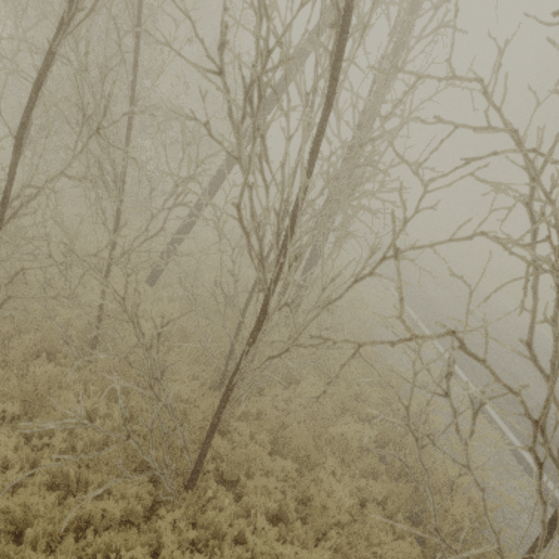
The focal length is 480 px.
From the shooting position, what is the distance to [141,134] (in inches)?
577

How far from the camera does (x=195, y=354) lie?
29.6 ft

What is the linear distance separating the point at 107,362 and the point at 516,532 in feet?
24.2

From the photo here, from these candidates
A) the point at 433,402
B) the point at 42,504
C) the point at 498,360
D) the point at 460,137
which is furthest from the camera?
the point at 460,137

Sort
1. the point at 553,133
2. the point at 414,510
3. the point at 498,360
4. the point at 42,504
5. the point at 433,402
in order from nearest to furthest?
the point at 42,504 → the point at 414,510 → the point at 433,402 → the point at 498,360 → the point at 553,133

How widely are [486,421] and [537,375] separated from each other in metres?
5.00

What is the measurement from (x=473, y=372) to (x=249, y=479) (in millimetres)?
9023

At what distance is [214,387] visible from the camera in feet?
29.0

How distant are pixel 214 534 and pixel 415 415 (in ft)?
20.1

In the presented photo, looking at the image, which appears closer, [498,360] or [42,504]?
[42,504]

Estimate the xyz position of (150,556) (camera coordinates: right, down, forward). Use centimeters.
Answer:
(-150, 326, 503)

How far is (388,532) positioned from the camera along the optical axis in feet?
21.0

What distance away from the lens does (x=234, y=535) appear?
5.38 meters

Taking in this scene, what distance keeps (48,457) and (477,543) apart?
20.0ft

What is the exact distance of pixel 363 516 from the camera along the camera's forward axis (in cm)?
664

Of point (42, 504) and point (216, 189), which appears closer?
point (42, 504)

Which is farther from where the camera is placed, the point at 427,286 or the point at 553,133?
the point at 553,133

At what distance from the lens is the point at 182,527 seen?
509 cm

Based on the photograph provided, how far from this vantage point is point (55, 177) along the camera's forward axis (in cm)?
466

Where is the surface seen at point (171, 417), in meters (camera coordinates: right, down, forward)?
(-1.25, 1.60, 5.21)

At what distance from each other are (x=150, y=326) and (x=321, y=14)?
19.1ft

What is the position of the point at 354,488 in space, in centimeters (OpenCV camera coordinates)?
(116, 327, 716)

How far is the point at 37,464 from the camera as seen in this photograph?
18.1 feet
